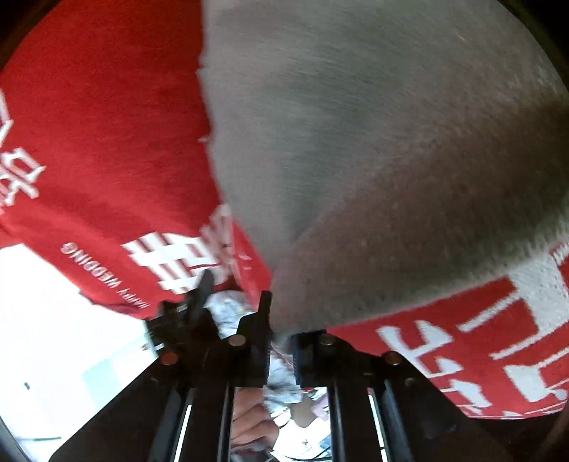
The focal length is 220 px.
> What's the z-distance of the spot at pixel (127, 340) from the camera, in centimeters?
The camera is separated from the spot at pixel (127, 340) by 223.6 cm.
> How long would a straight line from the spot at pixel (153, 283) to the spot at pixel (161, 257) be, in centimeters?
A string stretched from the spot at pixel (153, 283) to the spot at pixel (161, 257) would measure 15.0 cm.
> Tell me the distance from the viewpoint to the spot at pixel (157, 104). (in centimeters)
The camera sees the spot at pixel (157, 104) at a depth of 20.6 cm.
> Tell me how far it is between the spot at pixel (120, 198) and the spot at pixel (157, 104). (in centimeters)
The vector from the spot at pixel (120, 198) to the spot at pixel (157, 104) has a length of 18.3 cm.
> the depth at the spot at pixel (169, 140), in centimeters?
From the lens, the spot at pixel (169, 140) is about 26.0 cm away.
